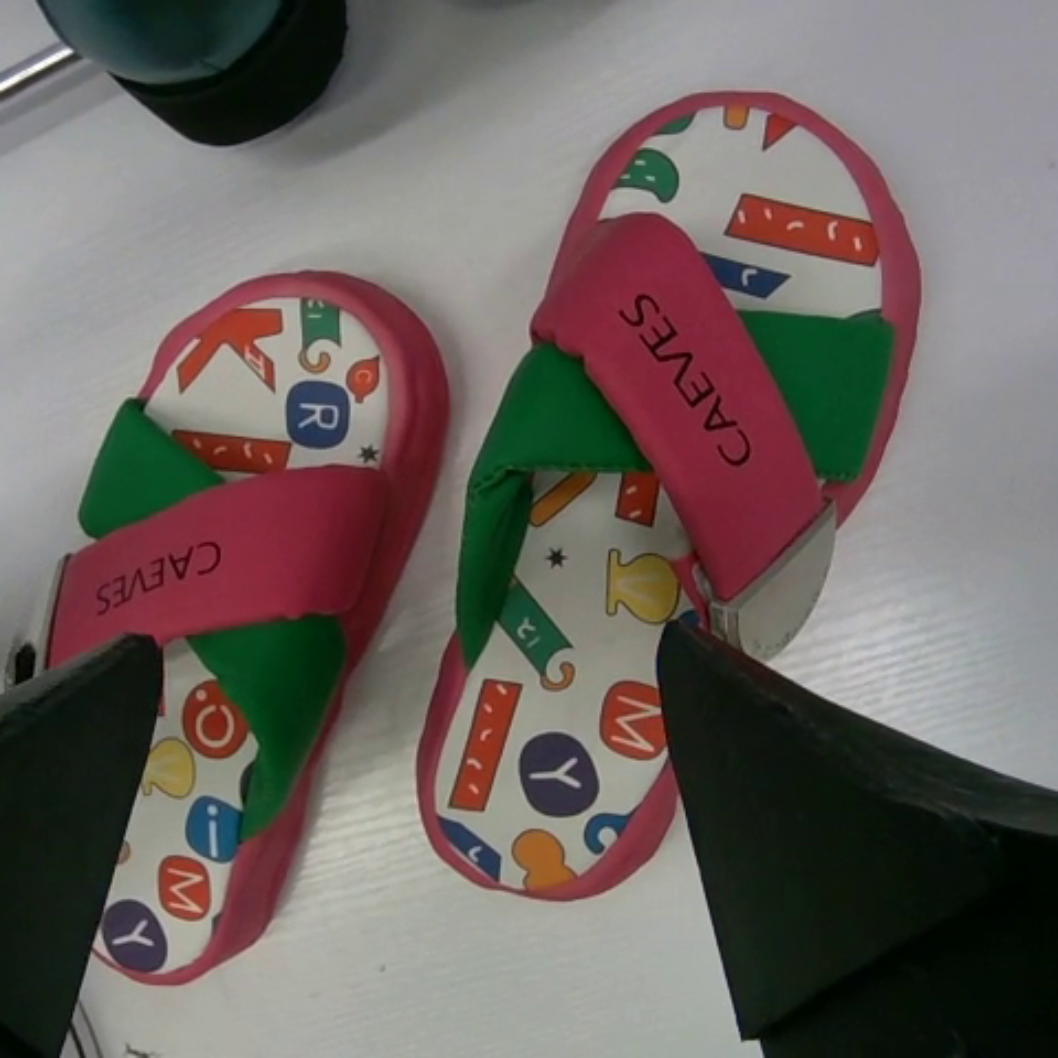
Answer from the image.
Input: The pink-red patterned flip-flop at pixel 699,413 — how long is it?
a: 122 mm
b: 244 mm
Output: b: 244 mm
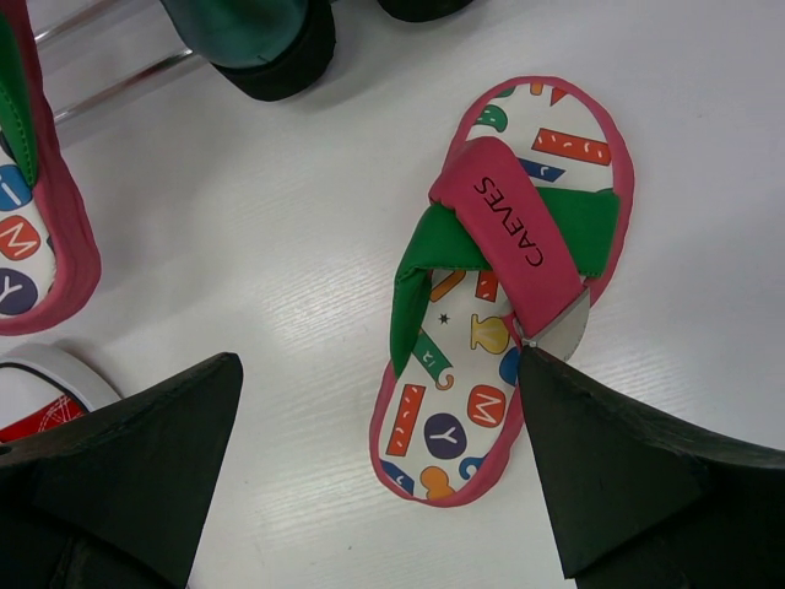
Input: The strap at pixel 492,195 — how long is it?
a: 49 mm
b: 89 mm
Output: b: 89 mm
